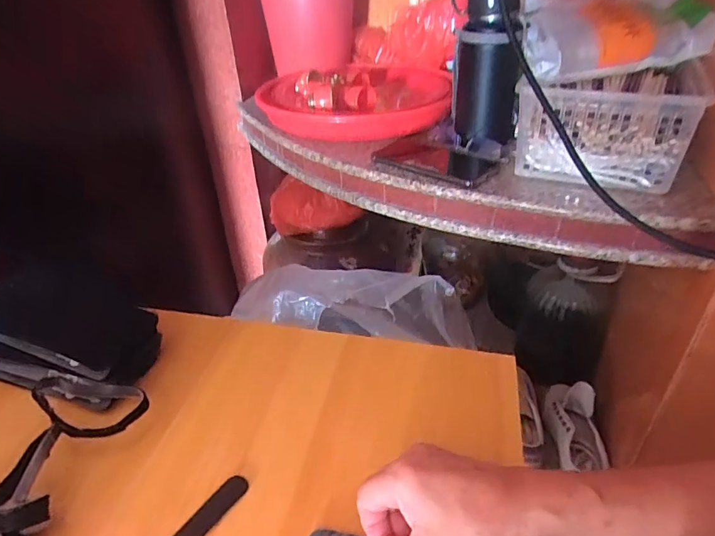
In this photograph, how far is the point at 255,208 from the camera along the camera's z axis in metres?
1.158

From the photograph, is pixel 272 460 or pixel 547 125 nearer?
pixel 272 460

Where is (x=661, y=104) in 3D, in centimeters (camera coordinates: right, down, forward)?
(31.9, -17.2, 50.7)

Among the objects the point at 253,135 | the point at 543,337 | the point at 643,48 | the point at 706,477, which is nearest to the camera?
the point at 706,477

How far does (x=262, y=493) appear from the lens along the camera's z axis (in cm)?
37.0

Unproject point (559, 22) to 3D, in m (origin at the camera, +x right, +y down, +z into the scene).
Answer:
(0.264, -0.322, 0.632)

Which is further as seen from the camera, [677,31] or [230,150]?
[230,150]

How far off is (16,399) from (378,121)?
0.554 meters

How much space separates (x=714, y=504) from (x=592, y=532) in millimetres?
76

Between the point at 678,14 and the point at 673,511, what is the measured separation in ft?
2.133

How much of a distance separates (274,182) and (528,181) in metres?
0.615

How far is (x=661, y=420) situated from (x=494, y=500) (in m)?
0.450

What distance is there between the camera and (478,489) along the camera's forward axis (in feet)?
0.957

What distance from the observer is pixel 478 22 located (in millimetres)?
624

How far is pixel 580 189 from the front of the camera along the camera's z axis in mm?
561

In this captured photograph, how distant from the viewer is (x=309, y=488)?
1.238ft

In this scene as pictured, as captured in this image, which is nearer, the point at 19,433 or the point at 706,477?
the point at 706,477

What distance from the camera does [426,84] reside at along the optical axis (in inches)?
36.71

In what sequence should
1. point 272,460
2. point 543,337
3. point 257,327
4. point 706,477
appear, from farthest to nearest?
point 543,337
point 257,327
point 272,460
point 706,477

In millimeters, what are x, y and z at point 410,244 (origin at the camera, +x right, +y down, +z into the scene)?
(133, -60, 1219)

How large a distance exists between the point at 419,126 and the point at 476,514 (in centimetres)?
58.2

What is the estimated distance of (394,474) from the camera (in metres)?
0.309

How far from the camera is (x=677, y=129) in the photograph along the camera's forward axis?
20.00 inches
